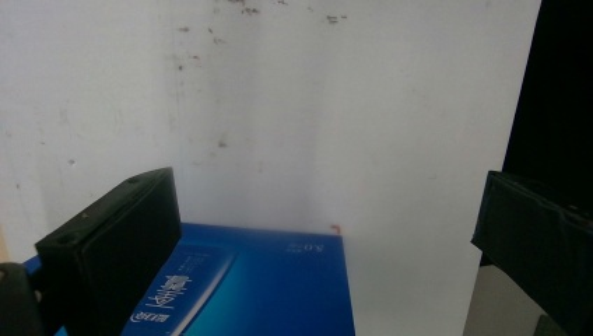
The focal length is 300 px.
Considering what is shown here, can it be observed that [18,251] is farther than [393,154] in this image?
Yes

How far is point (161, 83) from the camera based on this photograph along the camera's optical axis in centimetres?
27.3

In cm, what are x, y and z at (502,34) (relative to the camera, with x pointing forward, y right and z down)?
(24.5, 16.8, -10.9)

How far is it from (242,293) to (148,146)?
169mm

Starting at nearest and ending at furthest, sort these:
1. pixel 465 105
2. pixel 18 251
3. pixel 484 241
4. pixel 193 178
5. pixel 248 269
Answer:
pixel 484 241 < pixel 248 269 < pixel 465 105 < pixel 193 178 < pixel 18 251

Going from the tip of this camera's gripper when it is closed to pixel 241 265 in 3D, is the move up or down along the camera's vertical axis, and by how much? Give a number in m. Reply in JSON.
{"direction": "down", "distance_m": 0.070}

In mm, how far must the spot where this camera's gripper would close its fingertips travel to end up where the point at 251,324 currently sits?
120

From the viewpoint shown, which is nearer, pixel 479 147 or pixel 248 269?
pixel 248 269

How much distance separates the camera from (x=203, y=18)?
25.6cm

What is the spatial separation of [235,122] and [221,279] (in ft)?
0.443

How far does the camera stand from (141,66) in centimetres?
27.0

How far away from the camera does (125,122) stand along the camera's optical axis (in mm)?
285

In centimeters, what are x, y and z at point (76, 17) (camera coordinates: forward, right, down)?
(26.2, -19.2, -13.1)

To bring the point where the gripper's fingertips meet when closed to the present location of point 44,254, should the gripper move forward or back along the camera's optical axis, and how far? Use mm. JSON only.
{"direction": "back", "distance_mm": 56}

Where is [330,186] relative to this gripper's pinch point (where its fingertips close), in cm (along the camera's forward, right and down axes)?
(17.6, 2.3, 1.0)

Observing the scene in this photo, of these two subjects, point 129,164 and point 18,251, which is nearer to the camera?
point 129,164

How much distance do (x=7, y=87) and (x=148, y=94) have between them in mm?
136

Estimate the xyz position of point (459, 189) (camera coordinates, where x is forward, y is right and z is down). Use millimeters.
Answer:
(283, 152, 20)

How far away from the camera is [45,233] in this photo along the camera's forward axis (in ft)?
1.065

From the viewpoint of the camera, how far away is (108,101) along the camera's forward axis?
11.04 inches

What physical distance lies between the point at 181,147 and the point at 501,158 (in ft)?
0.971

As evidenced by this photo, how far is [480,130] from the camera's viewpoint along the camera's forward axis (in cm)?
26.7

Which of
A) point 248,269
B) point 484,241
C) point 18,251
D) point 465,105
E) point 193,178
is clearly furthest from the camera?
point 18,251

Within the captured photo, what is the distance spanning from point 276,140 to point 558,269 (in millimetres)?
232

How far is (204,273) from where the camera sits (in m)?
0.230

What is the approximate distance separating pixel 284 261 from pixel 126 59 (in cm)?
22.5

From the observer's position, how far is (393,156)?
27.8 centimetres
